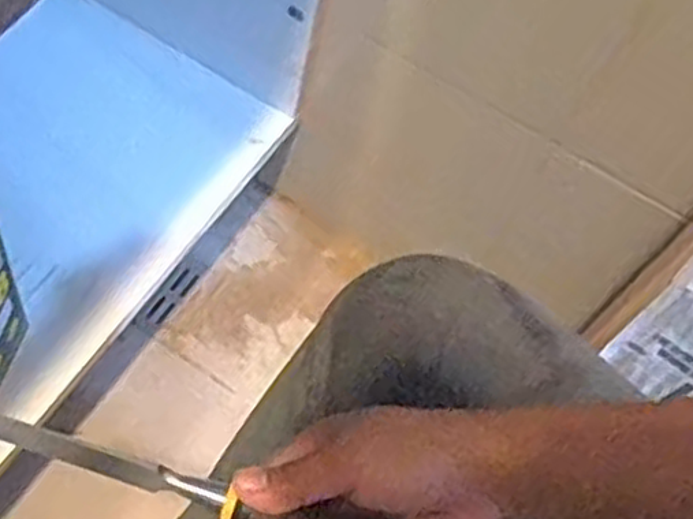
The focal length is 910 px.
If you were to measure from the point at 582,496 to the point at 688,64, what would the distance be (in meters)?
0.390

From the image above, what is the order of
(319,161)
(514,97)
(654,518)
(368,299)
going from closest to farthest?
(654,518)
(368,299)
(514,97)
(319,161)

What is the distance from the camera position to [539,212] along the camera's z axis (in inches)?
33.56

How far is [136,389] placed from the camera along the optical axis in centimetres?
92.2

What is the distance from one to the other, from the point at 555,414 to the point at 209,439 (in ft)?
1.777

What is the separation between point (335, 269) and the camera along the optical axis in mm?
1040

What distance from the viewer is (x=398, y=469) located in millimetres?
436

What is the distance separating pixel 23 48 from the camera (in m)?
0.861

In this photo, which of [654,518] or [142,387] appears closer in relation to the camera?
[654,518]

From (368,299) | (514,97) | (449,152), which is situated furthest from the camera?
(449,152)

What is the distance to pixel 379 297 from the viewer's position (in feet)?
1.833

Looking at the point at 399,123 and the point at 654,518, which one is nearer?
the point at 654,518

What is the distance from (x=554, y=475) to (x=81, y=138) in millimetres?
604

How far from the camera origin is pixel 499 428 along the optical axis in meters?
0.437

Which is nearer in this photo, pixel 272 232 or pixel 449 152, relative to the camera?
pixel 449 152

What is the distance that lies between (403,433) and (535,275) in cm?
49.4

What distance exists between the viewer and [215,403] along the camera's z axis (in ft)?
3.058

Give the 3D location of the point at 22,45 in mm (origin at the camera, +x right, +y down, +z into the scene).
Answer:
(-313, -207, 863)

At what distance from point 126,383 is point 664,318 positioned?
52.5 cm

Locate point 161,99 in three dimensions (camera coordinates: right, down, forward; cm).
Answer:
(-18.2, -15.8, 89.4)

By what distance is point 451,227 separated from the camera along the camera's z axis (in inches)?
36.86

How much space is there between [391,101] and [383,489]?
0.484m

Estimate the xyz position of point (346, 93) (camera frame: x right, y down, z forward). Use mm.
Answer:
(-2, -154, 873)
